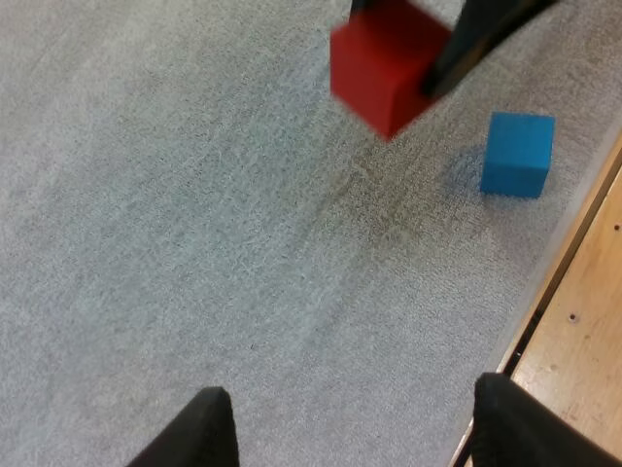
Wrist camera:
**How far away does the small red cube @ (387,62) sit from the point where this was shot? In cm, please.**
23.7 cm

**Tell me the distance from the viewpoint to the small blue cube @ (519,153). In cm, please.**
37.9 cm

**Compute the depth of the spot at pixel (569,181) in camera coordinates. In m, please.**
0.406 m

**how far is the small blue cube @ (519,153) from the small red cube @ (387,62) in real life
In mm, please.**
174 mm

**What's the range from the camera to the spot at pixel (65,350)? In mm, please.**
424 mm

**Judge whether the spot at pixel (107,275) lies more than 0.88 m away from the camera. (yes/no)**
No

